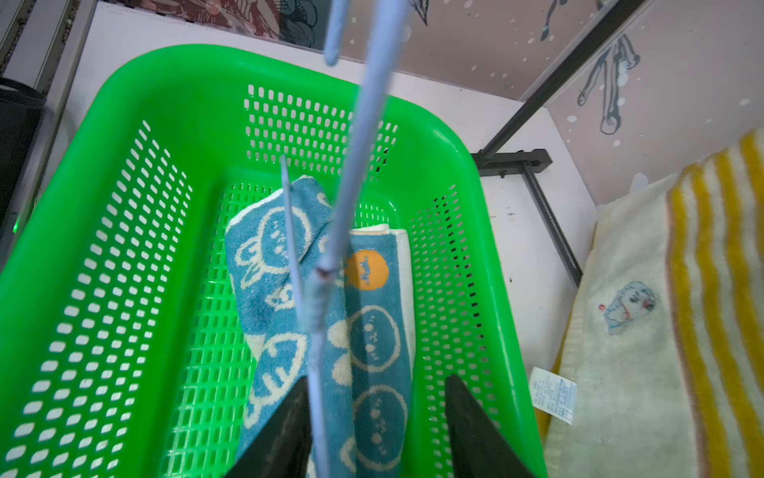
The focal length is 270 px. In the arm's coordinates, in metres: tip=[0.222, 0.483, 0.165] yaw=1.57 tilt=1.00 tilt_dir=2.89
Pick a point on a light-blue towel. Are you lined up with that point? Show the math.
Light-blue towel: pixel (370, 317)
Where the gripper would land if lowered vertically: (330, 388)
Error right in the image: about 0.038 m
Error up in the image: about 0.052 m
Image right, in the arm's axes = (cos(yaw), sin(yaw)) = (cos(1.57), sin(1.57)) = (0.001, 1.000)
Image up, in the arm's axes = (-sin(yaw), cos(yaw)) = (-1.000, 0.001)
Move = error right * image right + error up * image up = 0.038 * (0.001, 1.000) + 0.052 * (-1.000, 0.001) = (-0.052, 0.038) m
Goal = tip + move = (0.222, 0.483) + (-0.052, 0.038) = (0.170, 0.521) m
Length of the move = sqrt((-0.052)^2 + 0.038^2) = 0.064 m
Lined up (within 0.02 m)? 0.064 >= 0.02, so no
